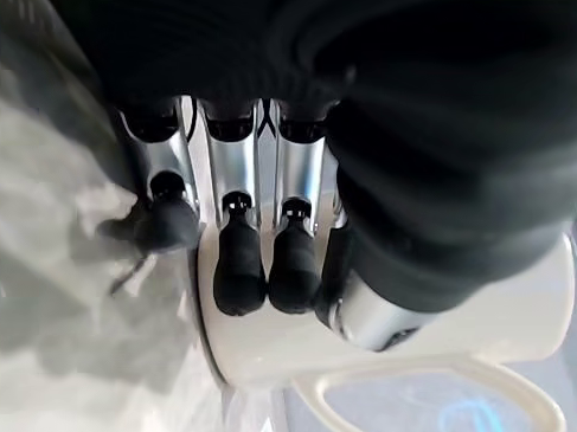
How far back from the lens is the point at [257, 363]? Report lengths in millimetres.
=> 161 millimetres
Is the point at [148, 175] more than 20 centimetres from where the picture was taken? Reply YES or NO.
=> NO
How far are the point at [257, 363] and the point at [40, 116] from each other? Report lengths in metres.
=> 0.129 metres
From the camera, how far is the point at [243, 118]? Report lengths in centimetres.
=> 12.1 centimetres
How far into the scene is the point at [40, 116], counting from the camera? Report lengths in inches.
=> 2.8 inches
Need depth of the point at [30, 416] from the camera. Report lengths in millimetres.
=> 56 millimetres
